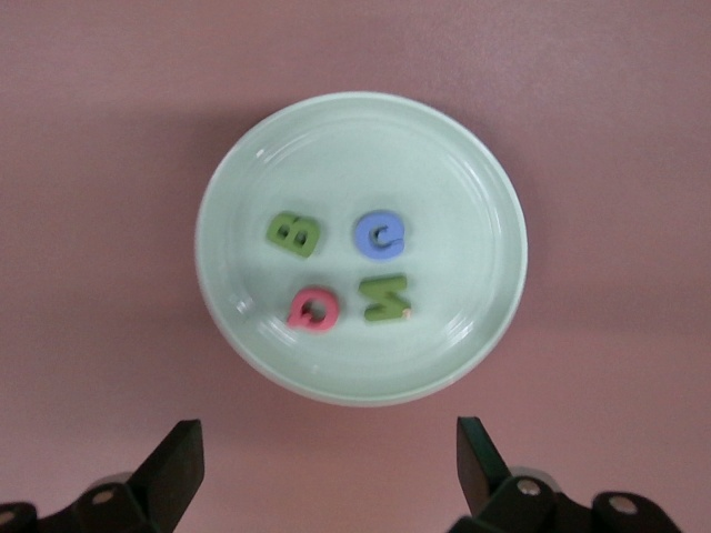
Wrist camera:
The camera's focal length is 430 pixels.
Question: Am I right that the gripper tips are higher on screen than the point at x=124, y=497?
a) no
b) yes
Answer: b

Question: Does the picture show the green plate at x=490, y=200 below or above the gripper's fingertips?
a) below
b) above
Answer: b

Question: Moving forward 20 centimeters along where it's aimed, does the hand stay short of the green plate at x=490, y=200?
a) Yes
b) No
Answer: b

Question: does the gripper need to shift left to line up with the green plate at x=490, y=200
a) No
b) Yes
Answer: a

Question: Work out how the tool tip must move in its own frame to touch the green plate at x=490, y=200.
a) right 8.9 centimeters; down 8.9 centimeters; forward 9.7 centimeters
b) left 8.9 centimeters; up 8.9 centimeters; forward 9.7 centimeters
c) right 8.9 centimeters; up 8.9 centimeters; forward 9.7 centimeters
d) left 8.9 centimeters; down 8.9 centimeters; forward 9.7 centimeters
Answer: c

